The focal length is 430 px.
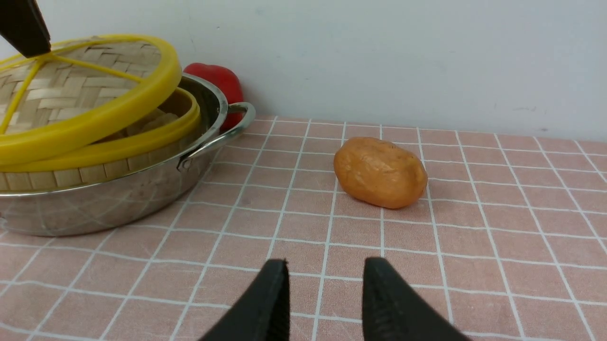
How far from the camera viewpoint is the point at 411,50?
53.0 cm

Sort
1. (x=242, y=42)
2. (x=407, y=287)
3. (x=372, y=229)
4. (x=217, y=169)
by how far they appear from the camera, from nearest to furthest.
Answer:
(x=407, y=287)
(x=372, y=229)
(x=217, y=169)
(x=242, y=42)

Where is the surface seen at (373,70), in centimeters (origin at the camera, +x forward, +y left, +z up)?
(55.2, -7.9, 13.9)

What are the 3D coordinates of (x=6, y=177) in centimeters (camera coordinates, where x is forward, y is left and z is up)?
(33.6, 23.8, 0.1)

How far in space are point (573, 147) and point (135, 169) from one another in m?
0.49

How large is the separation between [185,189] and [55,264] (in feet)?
0.41

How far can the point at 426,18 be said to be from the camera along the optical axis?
1.660 ft

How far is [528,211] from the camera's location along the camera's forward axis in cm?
41.5

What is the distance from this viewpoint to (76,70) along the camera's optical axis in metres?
0.37

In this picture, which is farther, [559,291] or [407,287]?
[559,291]

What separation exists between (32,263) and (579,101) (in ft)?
2.00

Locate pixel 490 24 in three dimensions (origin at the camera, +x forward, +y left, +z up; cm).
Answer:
(49.8, -20.5, 17.8)

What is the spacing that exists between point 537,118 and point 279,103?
33.8 centimetres

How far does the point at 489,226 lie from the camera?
0.40 m

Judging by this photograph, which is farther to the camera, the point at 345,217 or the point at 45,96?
the point at 345,217

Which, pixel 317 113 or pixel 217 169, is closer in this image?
pixel 217 169

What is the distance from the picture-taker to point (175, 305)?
0.32 meters

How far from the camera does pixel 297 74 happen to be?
1.883ft

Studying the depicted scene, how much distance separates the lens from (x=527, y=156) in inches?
19.91

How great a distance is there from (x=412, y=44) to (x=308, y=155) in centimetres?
18.6

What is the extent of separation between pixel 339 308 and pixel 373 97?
0.33m

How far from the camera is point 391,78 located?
0.55m

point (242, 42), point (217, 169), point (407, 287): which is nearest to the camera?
point (407, 287)
